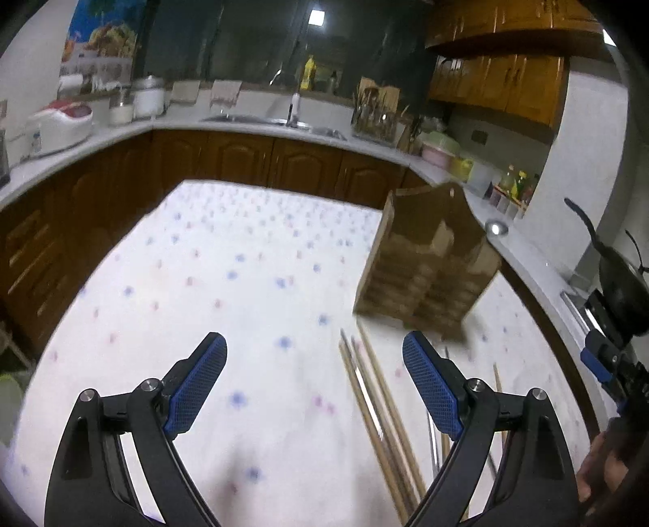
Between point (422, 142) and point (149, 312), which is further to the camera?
point (422, 142)

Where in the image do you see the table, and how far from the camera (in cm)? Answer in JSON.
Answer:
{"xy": [203, 284], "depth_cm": 28.8}

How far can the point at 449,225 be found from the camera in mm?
274

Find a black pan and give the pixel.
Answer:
(621, 276)

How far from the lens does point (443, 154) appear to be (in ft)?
4.420

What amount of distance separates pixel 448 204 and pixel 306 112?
155.6cm

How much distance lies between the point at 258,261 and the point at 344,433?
0.248 m

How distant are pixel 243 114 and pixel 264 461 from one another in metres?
1.835

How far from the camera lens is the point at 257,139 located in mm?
1108

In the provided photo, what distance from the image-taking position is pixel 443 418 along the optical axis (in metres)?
0.066

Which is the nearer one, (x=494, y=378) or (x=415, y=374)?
(x=415, y=374)

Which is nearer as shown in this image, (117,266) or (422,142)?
(117,266)

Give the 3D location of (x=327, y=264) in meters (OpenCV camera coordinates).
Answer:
(0.023, -0.003, 0.377)

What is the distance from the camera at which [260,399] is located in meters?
0.196

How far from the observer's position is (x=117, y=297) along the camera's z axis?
23.1cm

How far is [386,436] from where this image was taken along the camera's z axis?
18.4 cm

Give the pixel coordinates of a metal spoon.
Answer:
[497,229]

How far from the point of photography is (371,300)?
0.291 meters

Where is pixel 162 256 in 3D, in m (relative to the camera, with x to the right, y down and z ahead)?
(-0.211, -0.014, 0.307)

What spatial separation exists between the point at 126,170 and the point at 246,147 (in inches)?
25.07

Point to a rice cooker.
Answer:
[57,126]

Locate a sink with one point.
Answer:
[276, 120]

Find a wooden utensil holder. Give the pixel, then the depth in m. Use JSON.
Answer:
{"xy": [426, 268], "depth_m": 0.247}
